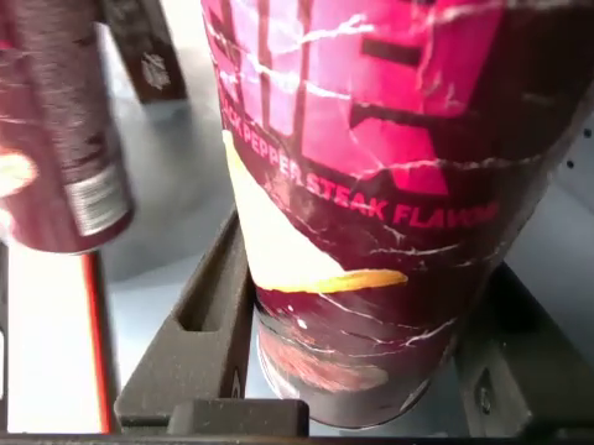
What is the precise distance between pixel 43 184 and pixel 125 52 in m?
0.188

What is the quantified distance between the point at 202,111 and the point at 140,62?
5.9 centimetres

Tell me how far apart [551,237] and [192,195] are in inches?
9.10

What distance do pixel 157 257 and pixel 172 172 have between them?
76mm

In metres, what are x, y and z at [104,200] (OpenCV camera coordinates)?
(-0.090, -0.010, 0.194)

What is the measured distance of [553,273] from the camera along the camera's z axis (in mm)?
219

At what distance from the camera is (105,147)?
0.601ft

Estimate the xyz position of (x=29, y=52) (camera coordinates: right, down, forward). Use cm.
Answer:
(-9.0, -5.7, 14.0)

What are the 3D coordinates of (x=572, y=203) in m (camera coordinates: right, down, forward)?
(0.175, -0.012, 0.247)

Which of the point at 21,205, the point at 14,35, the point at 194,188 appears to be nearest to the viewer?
the point at 14,35

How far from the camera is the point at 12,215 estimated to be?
0.180 m

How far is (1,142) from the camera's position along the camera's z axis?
15.8 centimetres

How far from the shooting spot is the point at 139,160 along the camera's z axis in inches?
12.26

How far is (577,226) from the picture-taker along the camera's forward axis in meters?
0.236

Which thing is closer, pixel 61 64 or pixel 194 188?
pixel 61 64

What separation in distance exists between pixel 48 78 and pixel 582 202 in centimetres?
28.7

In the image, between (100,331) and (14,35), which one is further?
(100,331)

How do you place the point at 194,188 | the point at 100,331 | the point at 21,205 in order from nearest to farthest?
the point at 21,205
the point at 100,331
the point at 194,188

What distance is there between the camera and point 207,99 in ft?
1.166

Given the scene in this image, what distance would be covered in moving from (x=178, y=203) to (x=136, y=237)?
1.41 inches

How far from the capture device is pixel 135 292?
0.778 ft

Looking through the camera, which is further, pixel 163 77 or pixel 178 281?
pixel 163 77

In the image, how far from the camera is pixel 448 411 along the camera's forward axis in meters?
0.182
